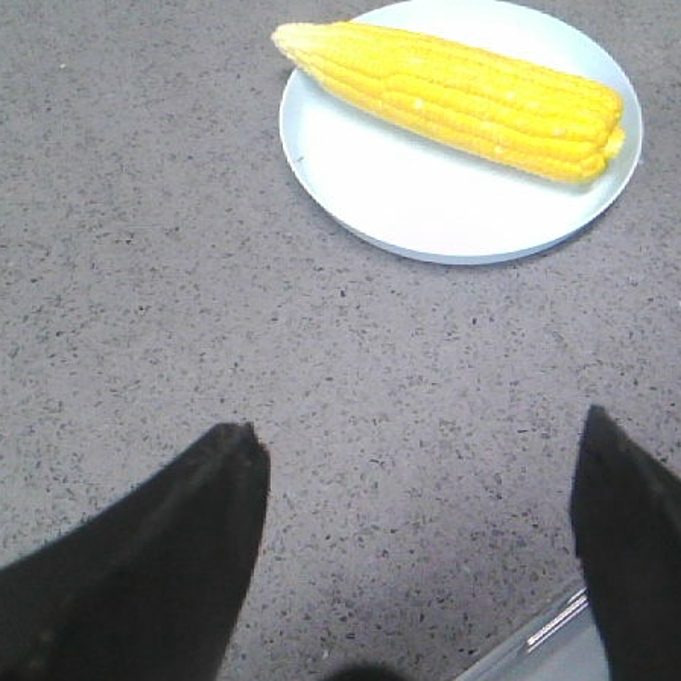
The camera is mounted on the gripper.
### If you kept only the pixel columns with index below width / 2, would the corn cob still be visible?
no

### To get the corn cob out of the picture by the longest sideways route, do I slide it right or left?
left

